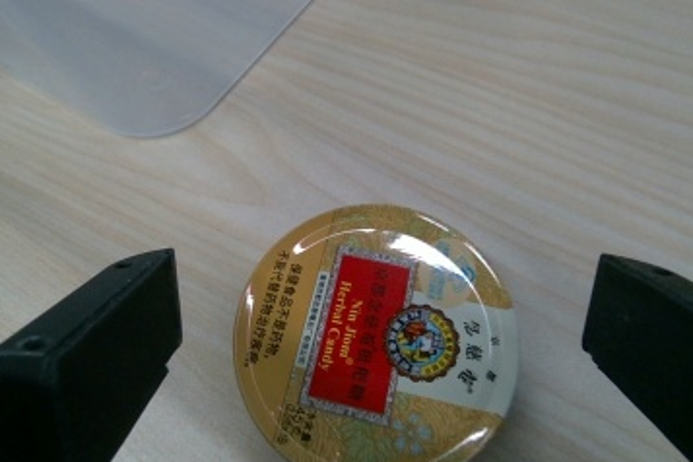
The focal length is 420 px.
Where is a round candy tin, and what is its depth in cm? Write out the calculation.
Location: (375, 329)
Endpoints: (235, 334), (515, 334)
Span in the image = 515 - 235 = 280 px
True span ≈ 6.7 cm
Distance = focal length · true span / span in the image = 420 · 6.7 / 280 = 10.1 cm
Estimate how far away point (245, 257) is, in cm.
13.7
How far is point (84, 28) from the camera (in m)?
0.182
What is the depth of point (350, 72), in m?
0.167
